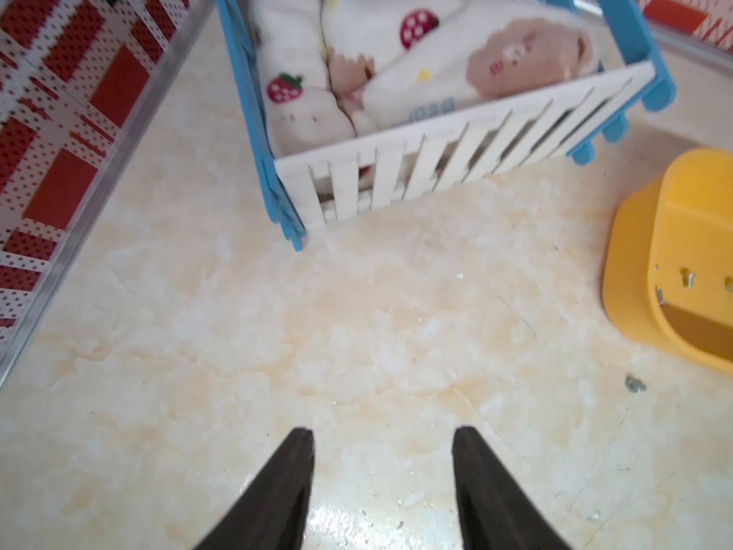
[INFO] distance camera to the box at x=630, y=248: 252 millimeters
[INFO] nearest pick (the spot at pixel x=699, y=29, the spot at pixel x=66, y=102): the spot at pixel x=66, y=102
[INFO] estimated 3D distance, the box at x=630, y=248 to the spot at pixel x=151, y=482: 432 millimeters
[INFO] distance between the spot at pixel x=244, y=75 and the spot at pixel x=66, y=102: 210 millimeters
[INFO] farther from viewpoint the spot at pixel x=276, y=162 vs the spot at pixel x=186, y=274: the spot at pixel x=186, y=274
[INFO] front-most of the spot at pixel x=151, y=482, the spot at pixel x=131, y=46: the spot at pixel x=151, y=482
